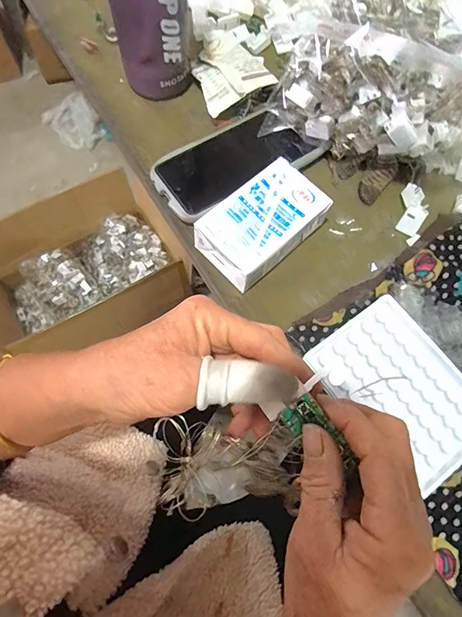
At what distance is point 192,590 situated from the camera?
1.182 ft

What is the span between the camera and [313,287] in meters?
0.35

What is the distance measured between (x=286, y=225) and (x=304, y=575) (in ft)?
0.81

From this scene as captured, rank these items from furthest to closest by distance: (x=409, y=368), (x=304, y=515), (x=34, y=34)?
(x=34, y=34) > (x=409, y=368) > (x=304, y=515)

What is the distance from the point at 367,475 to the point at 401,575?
41 millimetres

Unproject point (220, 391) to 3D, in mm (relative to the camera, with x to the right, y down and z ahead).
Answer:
(-5, 45, 209)

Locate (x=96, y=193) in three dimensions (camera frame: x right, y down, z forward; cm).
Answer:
(-31.1, -26.4, 89.6)

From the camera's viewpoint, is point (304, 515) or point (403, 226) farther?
point (403, 226)

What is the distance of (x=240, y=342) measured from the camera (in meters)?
0.22

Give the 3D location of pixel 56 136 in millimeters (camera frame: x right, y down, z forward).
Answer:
(-564, -557, 1257)

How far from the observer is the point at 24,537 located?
216mm

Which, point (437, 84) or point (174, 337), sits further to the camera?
point (437, 84)

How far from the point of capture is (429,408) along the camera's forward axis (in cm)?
30.4

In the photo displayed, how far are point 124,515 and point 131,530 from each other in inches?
0.52

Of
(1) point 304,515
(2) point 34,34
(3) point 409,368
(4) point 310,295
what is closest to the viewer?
(1) point 304,515

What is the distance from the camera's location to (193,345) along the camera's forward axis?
0.22 meters

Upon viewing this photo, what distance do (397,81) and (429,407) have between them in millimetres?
270

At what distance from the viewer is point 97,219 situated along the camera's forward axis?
37.47 inches

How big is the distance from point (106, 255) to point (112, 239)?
0.04m

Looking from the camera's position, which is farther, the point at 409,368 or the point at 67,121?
the point at 67,121

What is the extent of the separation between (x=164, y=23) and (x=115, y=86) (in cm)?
10.8

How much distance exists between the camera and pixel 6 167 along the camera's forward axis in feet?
4.09

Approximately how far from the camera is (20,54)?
4.521ft
